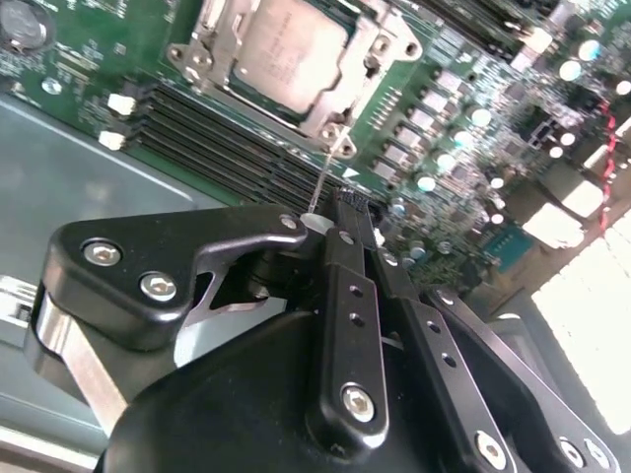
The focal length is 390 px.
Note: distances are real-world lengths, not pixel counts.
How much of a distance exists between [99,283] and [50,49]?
0.589 ft

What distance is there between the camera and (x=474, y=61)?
178 millimetres

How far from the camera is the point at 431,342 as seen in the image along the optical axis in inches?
3.45

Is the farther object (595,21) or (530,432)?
(595,21)

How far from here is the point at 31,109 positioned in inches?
7.94

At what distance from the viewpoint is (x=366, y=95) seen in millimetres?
186

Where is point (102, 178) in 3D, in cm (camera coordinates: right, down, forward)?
(-11.0, -2.8, 20.1)

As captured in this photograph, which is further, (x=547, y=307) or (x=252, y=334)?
(x=547, y=307)

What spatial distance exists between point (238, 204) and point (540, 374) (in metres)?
0.17

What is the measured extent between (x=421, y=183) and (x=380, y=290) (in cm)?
10.6

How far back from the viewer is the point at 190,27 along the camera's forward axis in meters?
0.18

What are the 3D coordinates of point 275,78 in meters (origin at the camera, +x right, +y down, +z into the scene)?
(-0.018, -0.072, 0.180)

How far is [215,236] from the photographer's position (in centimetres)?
9.5

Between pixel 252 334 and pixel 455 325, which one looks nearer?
pixel 252 334

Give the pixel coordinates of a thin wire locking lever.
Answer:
(322, 175)

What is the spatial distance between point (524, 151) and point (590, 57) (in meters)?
0.05

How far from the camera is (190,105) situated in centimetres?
19.4

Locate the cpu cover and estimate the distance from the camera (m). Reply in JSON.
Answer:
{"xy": [334, 112], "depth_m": 0.191}

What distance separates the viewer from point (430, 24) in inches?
6.73
